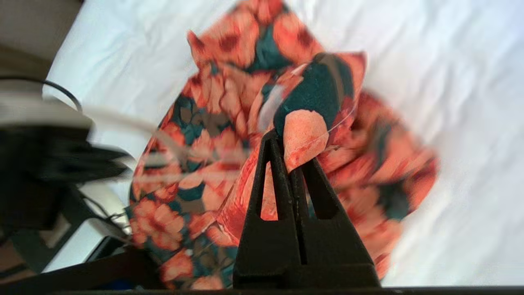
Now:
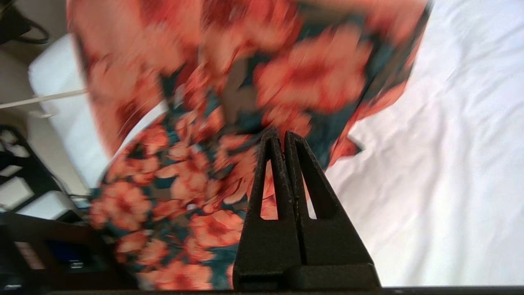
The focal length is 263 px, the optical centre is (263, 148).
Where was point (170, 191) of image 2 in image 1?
[202, 202]
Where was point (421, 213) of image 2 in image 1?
out of view
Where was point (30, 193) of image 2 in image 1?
[68, 225]
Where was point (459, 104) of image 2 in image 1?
out of view
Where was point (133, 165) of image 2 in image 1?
[154, 177]
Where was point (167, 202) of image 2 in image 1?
[201, 215]
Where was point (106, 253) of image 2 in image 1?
[150, 280]
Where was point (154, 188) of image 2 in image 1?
[182, 202]
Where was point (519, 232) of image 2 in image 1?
out of view
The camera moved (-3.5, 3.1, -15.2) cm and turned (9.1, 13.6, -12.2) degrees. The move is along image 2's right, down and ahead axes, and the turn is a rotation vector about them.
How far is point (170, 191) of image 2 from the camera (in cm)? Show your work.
Match in image 1: (202, 202)
Lens distortion: small
Corrected for the turn = (202, 202) rotated by (-9.1, -13.6, 12.2) degrees = (110, 231)
Shift in x = 110 - 170 = -60 px
Pixels from centre = 110 - 263 = -153 px
Depth = (focal length · move right - pixels from centre · move ahead) / shift = (263 · (-3.5) - (-153) · (-15.2)) / (-60) = (-920.5 - 2325.6) / (-60) = -3246.1 / (-60) = 54.1 cm
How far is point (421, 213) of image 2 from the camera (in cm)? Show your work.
Match in image 1: out of view, so can't triangulate
Estimated depth ≈ 49.0 cm
